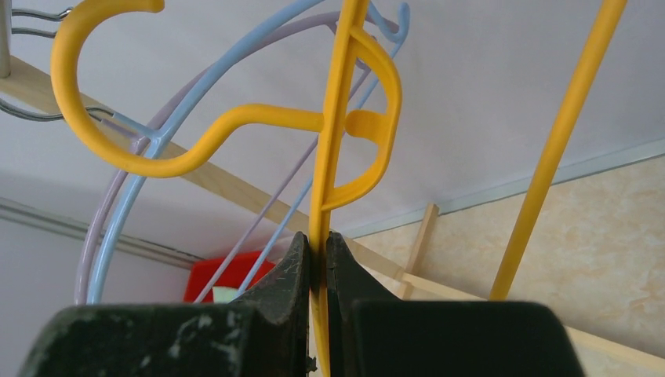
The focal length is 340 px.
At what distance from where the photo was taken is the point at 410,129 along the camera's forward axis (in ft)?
1.53

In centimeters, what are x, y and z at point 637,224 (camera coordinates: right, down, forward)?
(38.2, 4.2, 42.0)

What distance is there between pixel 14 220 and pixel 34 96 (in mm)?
654

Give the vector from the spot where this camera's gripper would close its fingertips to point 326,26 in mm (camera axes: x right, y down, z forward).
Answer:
(-2, -182, 184)

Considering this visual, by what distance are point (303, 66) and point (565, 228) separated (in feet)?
1.36

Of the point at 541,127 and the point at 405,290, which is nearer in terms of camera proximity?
the point at 541,127

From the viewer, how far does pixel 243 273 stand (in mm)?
806

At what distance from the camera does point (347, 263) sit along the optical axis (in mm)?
103

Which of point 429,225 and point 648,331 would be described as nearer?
point 648,331

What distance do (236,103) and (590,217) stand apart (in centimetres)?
49.5

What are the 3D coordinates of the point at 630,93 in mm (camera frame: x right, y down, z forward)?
(346, -113, 390)

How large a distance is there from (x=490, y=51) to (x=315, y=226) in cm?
33.0

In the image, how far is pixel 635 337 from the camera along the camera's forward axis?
381 millimetres

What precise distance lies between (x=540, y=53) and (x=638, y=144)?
0.777ft

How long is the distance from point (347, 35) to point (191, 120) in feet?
1.35

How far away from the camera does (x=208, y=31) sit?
342 millimetres

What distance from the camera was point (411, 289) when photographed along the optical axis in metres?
0.56

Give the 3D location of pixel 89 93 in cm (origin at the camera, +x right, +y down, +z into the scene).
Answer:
(-30.4, -12.1, 41.8)

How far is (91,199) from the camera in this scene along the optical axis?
654 millimetres

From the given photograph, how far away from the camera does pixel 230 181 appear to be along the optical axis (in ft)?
1.04

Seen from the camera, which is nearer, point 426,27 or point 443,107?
point 426,27

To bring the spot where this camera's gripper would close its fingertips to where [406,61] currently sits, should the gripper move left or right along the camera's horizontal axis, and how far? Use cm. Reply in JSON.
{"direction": "right", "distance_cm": 8.5}

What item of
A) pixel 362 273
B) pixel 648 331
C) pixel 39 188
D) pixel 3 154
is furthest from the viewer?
pixel 39 188

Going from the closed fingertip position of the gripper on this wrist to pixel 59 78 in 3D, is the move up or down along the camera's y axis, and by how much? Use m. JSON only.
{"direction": "up", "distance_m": 0.054}

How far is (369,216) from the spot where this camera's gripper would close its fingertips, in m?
0.54

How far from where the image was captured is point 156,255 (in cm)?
86.3

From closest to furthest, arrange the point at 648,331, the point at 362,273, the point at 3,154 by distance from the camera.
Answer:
the point at 362,273, the point at 648,331, the point at 3,154
